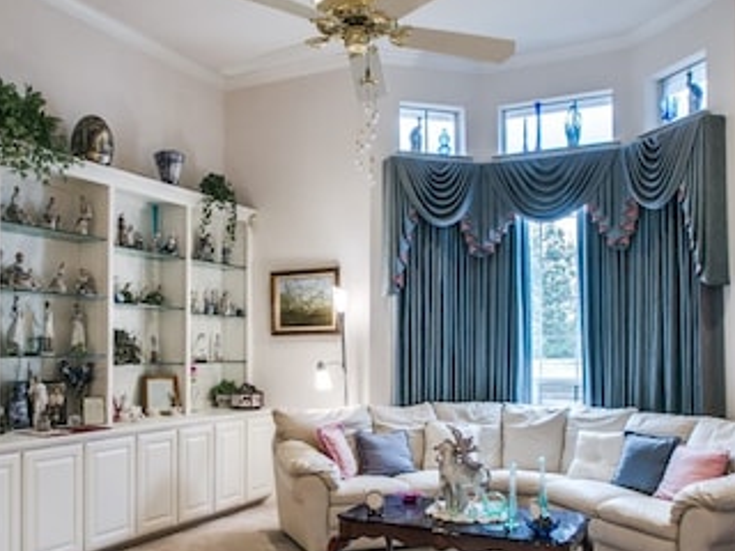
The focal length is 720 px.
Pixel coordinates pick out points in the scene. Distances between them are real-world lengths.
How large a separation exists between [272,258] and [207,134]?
4.03 feet

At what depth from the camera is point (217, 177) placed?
5889 mm

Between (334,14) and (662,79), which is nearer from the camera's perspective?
(334,14)

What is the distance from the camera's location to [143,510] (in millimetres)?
4551

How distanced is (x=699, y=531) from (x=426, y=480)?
1647mm

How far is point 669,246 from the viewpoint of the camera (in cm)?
513

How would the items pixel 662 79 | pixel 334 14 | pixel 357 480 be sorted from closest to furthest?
1. pixel 334 14
2. pixel 357 480
3. pixel 662 79

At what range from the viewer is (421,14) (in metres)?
5.13

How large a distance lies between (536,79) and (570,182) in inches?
39.6

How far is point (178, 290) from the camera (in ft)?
18.1

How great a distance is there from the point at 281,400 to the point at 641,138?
3.43 metres

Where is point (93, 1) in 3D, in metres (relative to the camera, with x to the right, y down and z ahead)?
(-1.88, -1.86, 4.92)

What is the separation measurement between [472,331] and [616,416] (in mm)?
1281

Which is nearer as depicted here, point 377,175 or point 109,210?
point 109,210

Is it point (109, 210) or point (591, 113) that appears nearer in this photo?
point (109, 210)

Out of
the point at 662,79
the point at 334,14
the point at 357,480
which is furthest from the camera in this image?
the point at 662,79

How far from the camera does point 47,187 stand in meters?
4.68

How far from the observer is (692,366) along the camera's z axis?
4.92 metres

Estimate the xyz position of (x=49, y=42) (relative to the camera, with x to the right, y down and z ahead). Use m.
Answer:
(-2.14, -1.55, 4.80)

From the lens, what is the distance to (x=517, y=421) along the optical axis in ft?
17.4

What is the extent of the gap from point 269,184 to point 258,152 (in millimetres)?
314

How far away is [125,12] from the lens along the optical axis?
16.7 ft

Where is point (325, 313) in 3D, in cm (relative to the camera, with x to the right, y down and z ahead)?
(-36, 32, 586)
